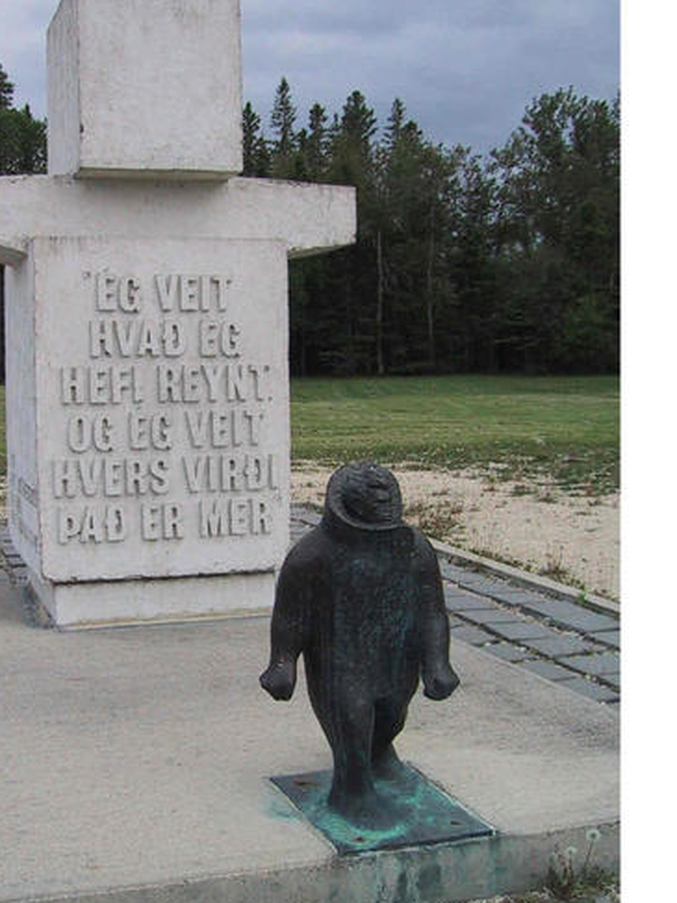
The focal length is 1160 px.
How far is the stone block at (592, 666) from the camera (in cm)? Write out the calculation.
Endpoints: (565, 660), (619, 671)
Physical span ~ 26.7 cm
Apparent span = sqrt((619 - 565)**2 + (671 - 660)**2) = 55 px
Depth = focal length * physical span / apparent span = 1160 * 26.7 / 55 = 563.1 cm
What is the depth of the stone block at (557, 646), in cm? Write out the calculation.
Endpoints: (527, 644), (587, 644)
Physical span ~ 30.4 cm
Apparent span = 587 - 527 = 60 px
Depth = focal length * physical span / apparent span = 1160 * 30.4 / 60 = 587.7 cm
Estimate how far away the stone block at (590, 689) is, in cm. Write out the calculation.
Endpoints: (567, 679), (618, 700)
Physical span ~ 24.5 cm
Apparent span = sqrt((618 - 567)**2 + (700 - 679)**2) = 55 px
Depth = focal length * physical span / apparent span = 1160 * 24.5 / 55 = 516.7 cm
